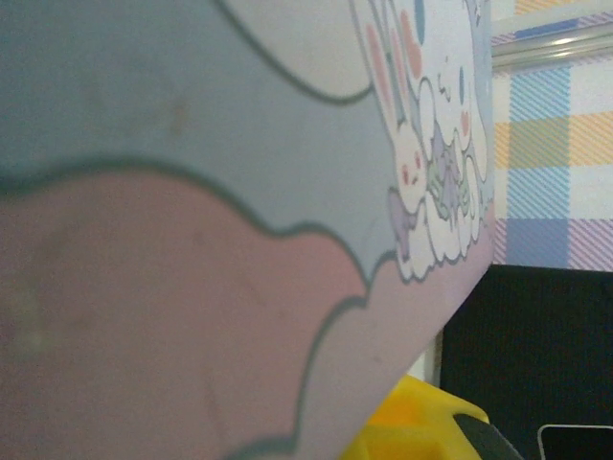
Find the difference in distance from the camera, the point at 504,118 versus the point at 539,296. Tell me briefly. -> Something like 23.2 centimeters.
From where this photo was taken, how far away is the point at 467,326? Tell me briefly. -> Roughly 47.1 centimeters from the viewpoint.
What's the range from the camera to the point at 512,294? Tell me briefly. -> 45.2 centimeters from the camera.
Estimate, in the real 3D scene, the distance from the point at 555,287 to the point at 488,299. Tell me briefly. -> About 7.3 centimeters, straight-line.
